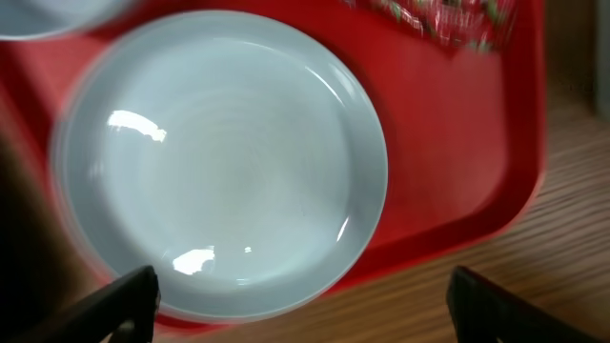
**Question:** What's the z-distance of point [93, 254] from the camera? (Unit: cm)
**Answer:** Depth: 18.2 cm.

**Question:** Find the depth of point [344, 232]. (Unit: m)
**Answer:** It's roughly 0.207 m from the lens.

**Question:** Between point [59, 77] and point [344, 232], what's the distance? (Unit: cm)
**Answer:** roughly 18.8 cm

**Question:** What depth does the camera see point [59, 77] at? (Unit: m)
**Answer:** Its depth is about 0.166 m.

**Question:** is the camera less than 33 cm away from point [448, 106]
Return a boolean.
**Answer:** true

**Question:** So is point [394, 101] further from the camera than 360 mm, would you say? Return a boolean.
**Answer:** false

